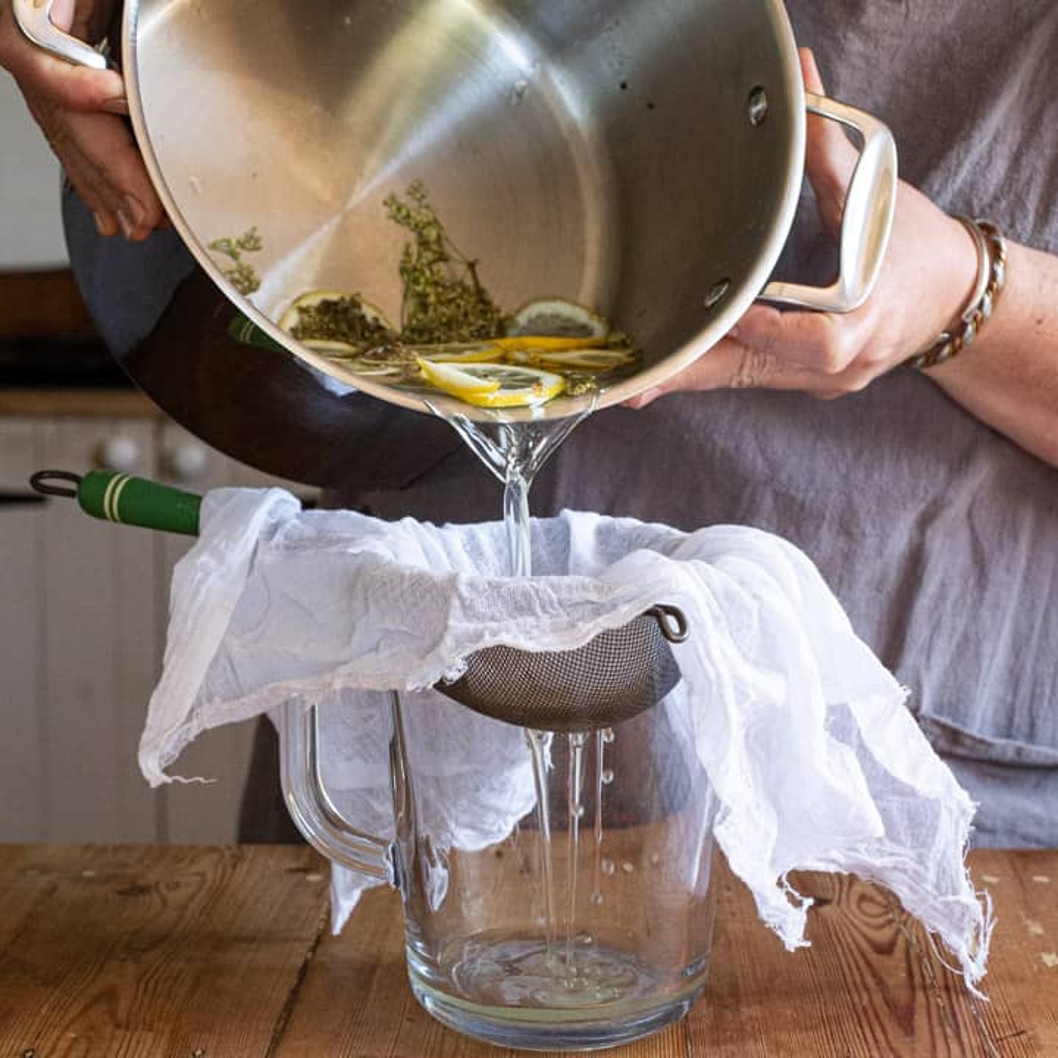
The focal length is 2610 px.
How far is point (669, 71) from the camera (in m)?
1.077
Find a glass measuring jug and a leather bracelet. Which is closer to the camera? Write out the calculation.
Glass measuring jug: at (534, 869), depth ≈ 101.2 cm
Leather bracelet: at (979, 297), depth ≈ 117.2 cm
Compare the depths: 101.2 < 117.2
Answer: glass measuring jug
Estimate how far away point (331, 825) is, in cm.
103.6
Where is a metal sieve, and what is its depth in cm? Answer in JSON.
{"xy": [492, 669], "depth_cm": 96.6}
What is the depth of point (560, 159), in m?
1.117
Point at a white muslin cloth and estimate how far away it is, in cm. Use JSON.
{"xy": [592, 578], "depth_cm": 95.7}
